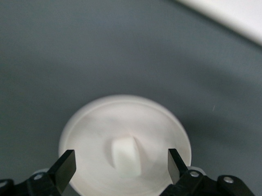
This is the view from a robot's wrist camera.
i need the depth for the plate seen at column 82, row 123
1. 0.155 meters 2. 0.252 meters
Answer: 2.
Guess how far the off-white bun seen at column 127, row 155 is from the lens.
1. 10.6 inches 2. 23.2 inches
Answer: 1.
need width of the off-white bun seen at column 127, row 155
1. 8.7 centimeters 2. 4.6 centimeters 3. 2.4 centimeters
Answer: 2.
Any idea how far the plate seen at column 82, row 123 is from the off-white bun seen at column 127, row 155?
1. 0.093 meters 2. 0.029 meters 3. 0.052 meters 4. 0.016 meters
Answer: 1.
